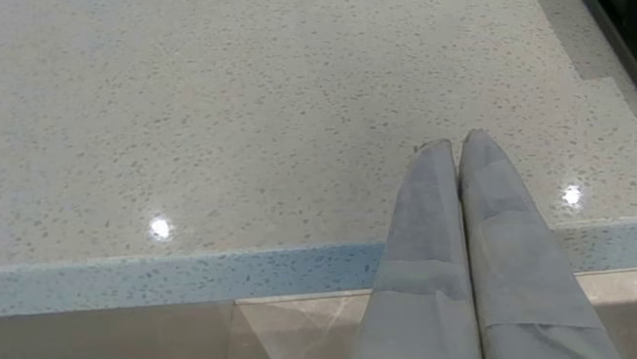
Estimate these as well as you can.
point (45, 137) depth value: 12.6 inches
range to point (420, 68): 12.7 inches
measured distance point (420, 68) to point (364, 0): 3.3 inches
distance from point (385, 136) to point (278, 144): 1.9 inches
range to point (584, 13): 13.5 inches
